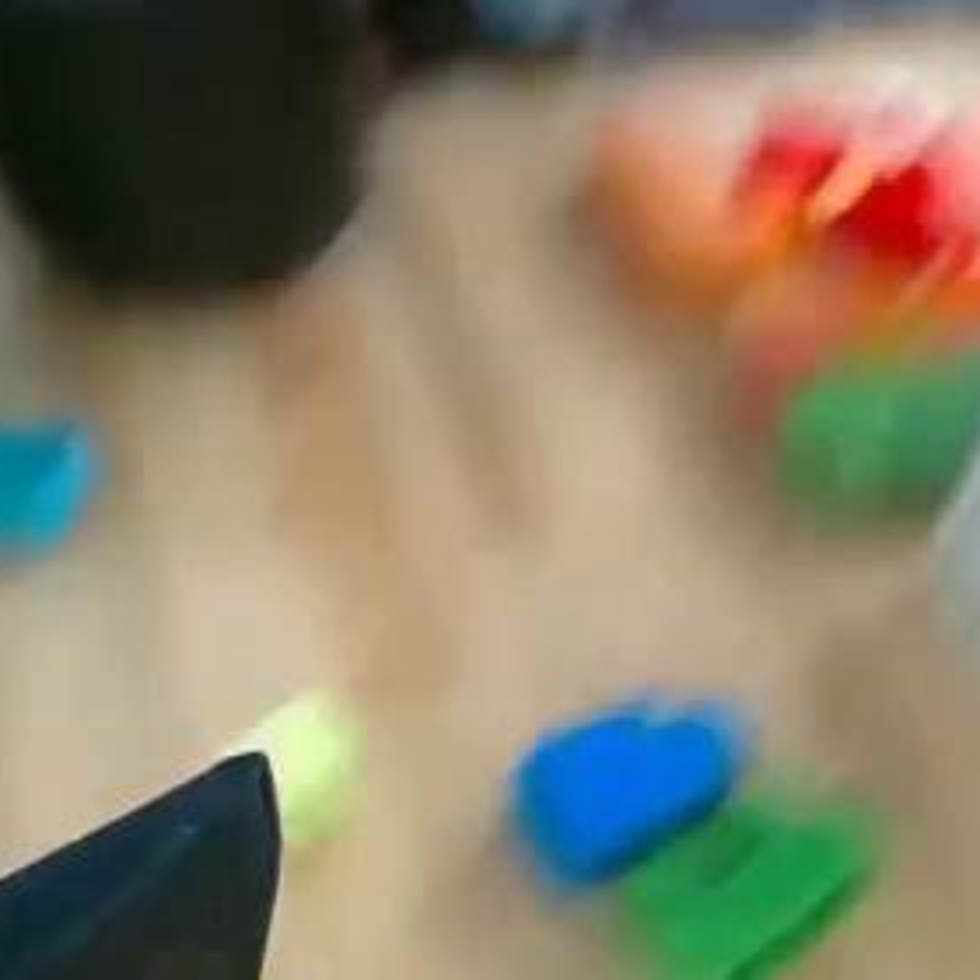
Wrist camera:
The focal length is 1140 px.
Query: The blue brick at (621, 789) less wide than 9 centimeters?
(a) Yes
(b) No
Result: a
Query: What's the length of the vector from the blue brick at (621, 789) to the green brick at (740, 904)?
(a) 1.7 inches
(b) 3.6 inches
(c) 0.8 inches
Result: a
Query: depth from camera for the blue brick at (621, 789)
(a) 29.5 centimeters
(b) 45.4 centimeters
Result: a
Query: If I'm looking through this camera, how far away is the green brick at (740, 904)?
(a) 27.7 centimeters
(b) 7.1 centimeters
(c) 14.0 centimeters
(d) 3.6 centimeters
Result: a
